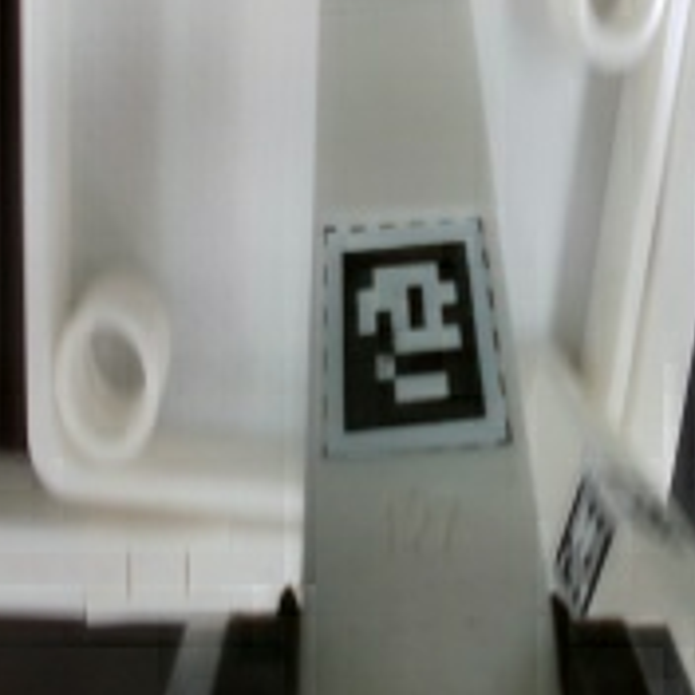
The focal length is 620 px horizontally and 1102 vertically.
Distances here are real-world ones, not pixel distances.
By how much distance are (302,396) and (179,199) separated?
63 millimetres

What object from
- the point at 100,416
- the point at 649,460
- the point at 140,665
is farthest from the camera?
the point at 140,665

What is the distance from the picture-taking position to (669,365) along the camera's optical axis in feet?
0.77

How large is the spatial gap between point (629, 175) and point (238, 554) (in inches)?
6.54

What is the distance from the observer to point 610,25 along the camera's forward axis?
209 millimetres

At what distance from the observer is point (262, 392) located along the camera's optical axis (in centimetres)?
25.1

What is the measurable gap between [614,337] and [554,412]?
0.04 meters

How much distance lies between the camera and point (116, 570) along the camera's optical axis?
0.23 metres

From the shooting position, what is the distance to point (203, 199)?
234 mm

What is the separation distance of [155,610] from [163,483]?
0.088 ft

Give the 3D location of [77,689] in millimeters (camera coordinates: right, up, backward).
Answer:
(-113, -80, -272)

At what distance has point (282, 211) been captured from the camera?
237 millimetres

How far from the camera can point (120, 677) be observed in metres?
0.27

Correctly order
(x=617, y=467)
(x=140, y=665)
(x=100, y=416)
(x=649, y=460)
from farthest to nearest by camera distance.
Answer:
(x=140, y=665) > (x=649, y=460) > (x=100, y=416) > (x=617, y=467)

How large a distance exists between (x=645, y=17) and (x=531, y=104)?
0.143 ft

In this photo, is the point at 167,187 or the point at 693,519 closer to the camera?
the point at 167,187

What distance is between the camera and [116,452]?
21.7 cm

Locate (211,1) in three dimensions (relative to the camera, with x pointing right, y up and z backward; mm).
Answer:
(-47, 68, -220)

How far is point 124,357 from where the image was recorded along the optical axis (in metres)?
0.23

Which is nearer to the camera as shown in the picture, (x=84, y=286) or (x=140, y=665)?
(x=84, y=286)

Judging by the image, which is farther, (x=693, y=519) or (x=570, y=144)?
(x=693, y=519)

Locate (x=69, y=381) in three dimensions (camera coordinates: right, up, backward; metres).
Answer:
(-0.093, -0.006, -0.215)
